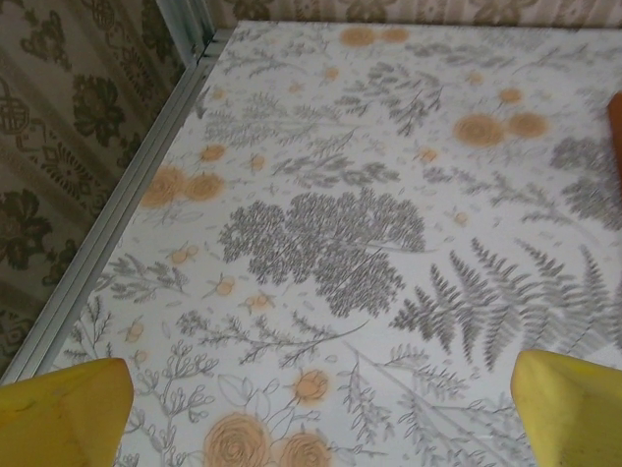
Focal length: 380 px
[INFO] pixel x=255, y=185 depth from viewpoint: 32.5 cm
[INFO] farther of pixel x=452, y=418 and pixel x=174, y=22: Pixel x=174, y=22
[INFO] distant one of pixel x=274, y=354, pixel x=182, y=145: Pixel x=182, y=145
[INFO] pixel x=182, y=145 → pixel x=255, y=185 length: 9.4 cm
